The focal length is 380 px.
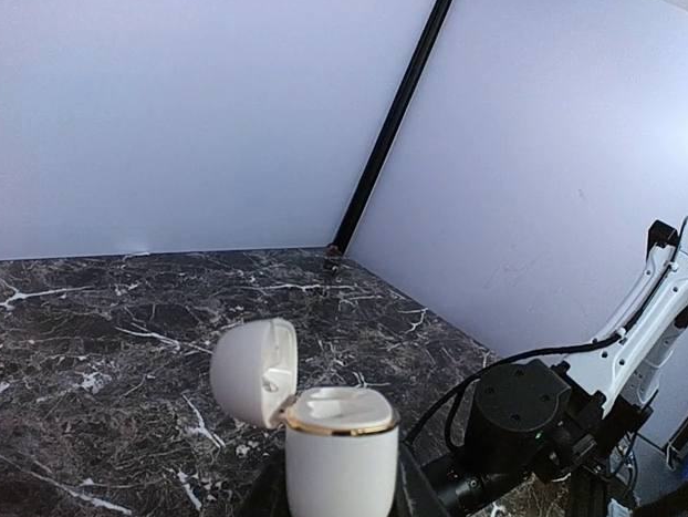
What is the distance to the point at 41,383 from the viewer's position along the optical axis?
0.842 feet

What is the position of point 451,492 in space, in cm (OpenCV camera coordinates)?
(7.8, 16.6, 22.8)

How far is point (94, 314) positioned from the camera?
0.38 metres

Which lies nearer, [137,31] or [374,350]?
[137,31]

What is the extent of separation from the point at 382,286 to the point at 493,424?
0.66m

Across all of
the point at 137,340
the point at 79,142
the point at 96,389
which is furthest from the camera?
the point at 79,142

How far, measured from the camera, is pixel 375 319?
27.20 inches

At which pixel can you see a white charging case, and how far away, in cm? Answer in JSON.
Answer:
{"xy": [341, 465], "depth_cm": 5.8}

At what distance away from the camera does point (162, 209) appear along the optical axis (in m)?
0.58

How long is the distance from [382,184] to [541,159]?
0.42 metres

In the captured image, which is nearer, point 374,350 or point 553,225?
point 374,350

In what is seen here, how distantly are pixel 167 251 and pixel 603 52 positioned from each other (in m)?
1.02

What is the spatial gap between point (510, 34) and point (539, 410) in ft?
2.94

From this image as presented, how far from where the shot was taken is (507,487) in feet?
0.25

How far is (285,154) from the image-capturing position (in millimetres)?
744

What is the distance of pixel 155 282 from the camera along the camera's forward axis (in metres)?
0.50

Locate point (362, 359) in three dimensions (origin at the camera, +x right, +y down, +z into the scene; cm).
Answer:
(2.7, 14.7, 54.4)

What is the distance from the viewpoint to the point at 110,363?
32.5cm
